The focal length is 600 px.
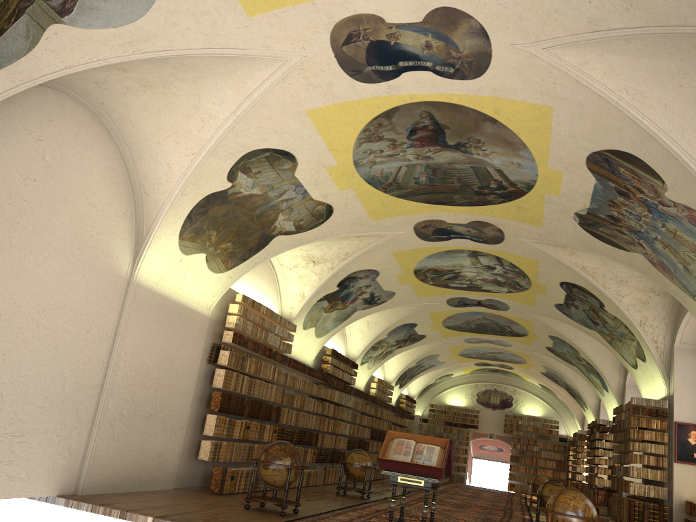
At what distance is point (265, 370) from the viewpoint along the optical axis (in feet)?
55.1

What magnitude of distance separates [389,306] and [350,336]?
3.66 m

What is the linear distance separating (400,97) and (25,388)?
25.7 ft

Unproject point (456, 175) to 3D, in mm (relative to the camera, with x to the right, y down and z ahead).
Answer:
(2352, -2127, 13074)

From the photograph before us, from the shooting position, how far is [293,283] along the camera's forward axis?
1875 centimetres

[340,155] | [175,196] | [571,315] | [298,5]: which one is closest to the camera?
[298,5]

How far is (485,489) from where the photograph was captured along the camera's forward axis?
117ft

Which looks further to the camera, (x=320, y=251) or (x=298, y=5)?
(x=320, y=251)

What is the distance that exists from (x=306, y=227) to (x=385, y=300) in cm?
788

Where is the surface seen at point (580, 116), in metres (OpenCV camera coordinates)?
(3.66, -2.46, 9.47)

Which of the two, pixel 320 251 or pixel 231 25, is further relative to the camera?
pixel 320 251

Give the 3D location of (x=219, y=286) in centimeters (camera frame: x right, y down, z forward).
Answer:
(-314, 33, 1469)

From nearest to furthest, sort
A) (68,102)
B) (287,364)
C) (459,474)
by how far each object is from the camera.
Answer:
(68,102) → (287,364) → (459,474)

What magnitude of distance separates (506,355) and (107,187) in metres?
26.8

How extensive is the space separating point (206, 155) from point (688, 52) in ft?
25.6

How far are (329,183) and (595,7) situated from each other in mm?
7165

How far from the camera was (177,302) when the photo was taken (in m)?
13.4

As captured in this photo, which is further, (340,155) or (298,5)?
(340,155)

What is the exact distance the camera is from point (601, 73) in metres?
8.41

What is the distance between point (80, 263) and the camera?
34.7ft

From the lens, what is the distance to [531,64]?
879 cm

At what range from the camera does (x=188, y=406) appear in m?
14.1

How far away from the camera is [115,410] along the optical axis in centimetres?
1163
